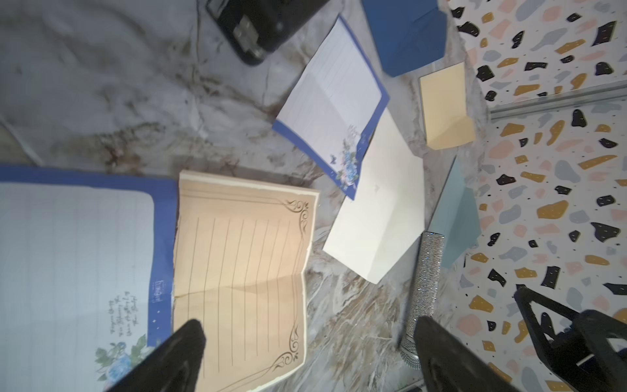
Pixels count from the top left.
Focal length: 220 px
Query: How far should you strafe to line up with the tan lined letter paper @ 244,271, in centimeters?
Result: The lateral move that lines the hand up with the tan lined letter paper @ 244,271 is 6.2 cm left.
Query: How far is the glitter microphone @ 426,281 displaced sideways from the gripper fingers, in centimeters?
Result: With respect to the gripper tips, the lateral displacement of the glitter microphone @ 426,281 is 21.5 cm right.
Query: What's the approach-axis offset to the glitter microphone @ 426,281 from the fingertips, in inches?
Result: Along the tool axis, the glitter microphone @ 426,281 sits beyond the tool tip by 9.4 in.
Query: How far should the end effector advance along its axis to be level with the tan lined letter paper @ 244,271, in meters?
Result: For the fingertips to be even with the tan lined letter paper @ 244,271, the arm must advance 0.096 m.
